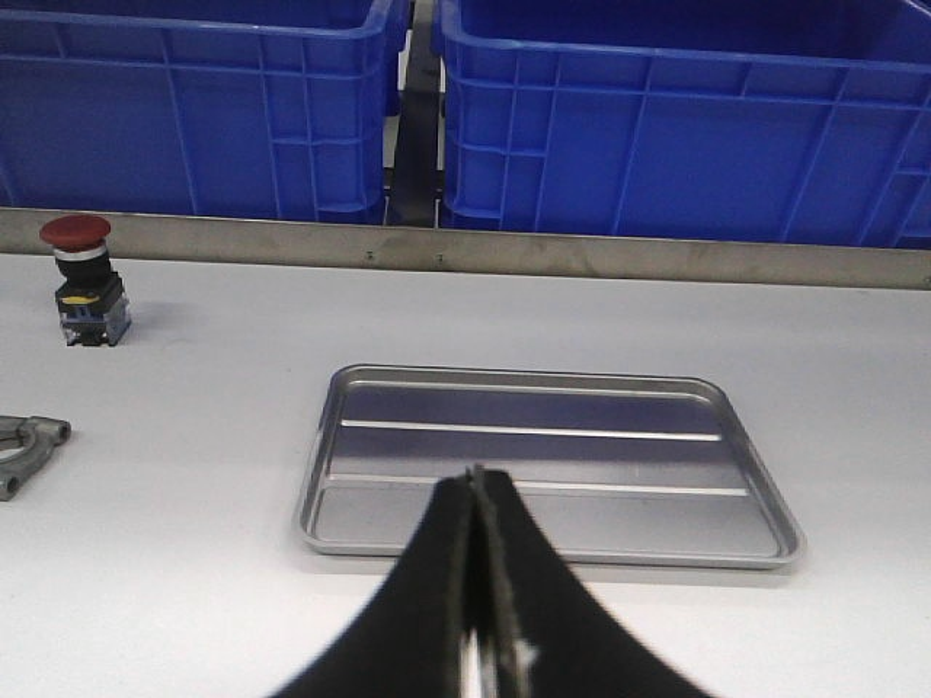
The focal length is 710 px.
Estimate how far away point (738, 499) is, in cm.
36.5
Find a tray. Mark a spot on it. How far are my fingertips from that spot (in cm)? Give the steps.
Where the fingertips would meet: at (479, 528), depth ≈ 11.7 cm
Tray: at (544, 463), depth ≈ 38.0 cm
Forward = object depth - fingertip depth = 38.0 - 11.7 = 26.3 cm
Right of the fingertips ≈ 4.1 cm
Down from the fingertips ≈ 3.8 cm
Distance = √(forward² + right² + down²) = √(26.3² + 4.1² + 3.8²) = 26.9 cm
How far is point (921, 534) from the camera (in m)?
0.354
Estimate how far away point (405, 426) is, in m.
0.400
